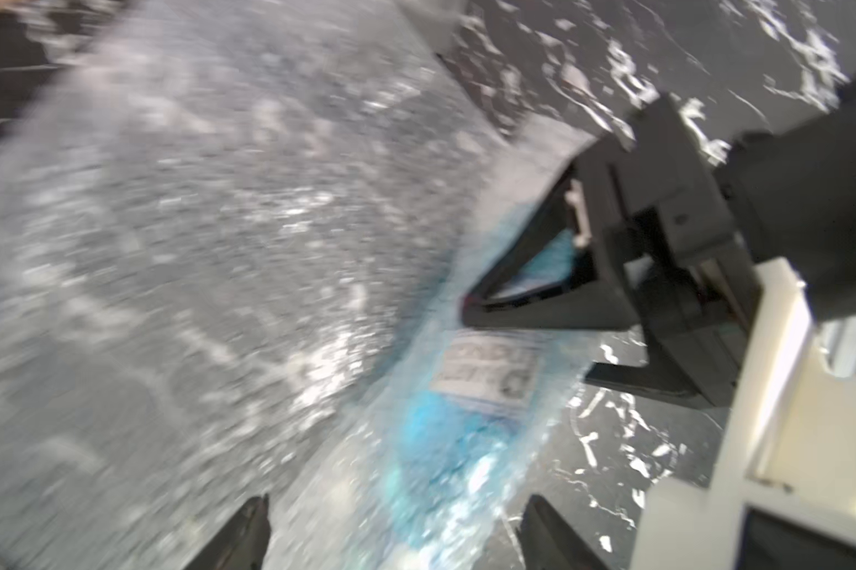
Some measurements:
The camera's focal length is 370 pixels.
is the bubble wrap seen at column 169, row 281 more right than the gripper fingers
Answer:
No.
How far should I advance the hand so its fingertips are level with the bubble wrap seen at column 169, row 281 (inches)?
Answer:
4.0in.
